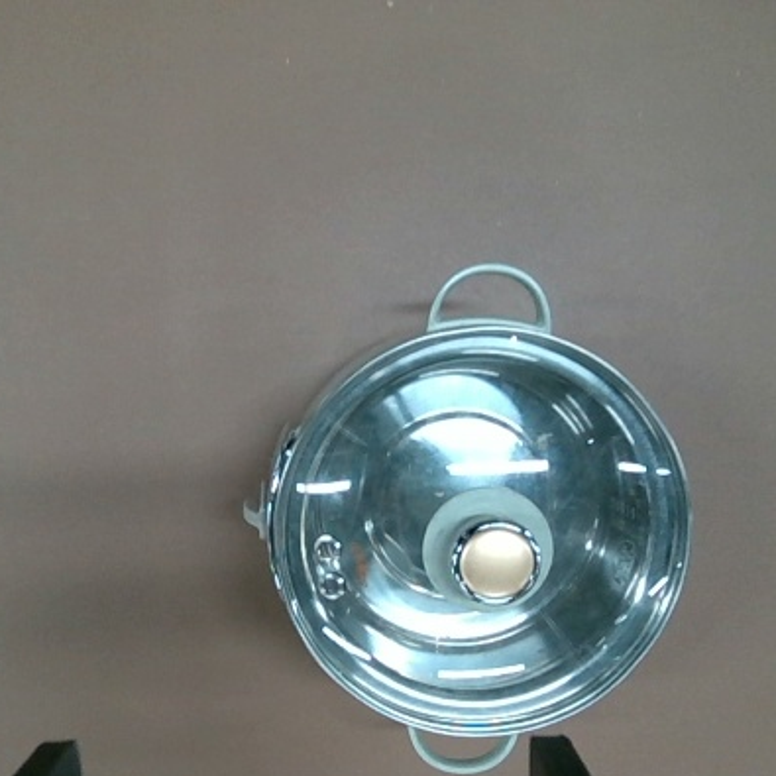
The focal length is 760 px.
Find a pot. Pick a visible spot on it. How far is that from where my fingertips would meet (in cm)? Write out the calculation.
Where the fingertips would meet: at (306, 751), depth: about 16.4 cm
Pot: at (472, 519), depth: about 39.5 cm
Ahead = object depth - fingertip depth = 39.5 - 16.4 = 23.1 cm
Right of the fingertips: about 7.1 cm
Down from the fingertips: about -3.6 cm
Total distance = sqrt(ahead^2 + right^2 + down^2) = sqrt(23.1^2 + 7.1^2 + (-3.6)^2) = 24.4 cm
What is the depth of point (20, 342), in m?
0.555
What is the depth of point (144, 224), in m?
0.543
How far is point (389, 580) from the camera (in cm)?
52.8
